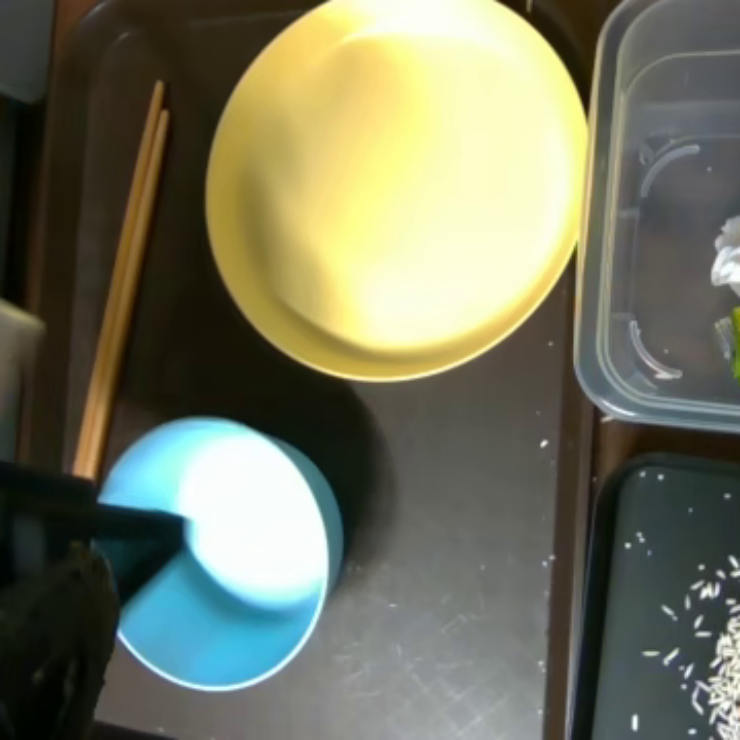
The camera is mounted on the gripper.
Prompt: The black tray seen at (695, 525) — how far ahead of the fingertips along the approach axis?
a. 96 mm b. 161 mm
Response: b.

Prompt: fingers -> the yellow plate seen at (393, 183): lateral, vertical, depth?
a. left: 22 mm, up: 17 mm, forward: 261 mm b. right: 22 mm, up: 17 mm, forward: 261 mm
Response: a.

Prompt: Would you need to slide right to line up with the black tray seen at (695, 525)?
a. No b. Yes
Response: b.

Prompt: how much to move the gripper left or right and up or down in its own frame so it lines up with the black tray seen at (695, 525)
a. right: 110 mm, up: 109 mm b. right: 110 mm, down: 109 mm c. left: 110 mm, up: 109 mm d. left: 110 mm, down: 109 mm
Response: b.

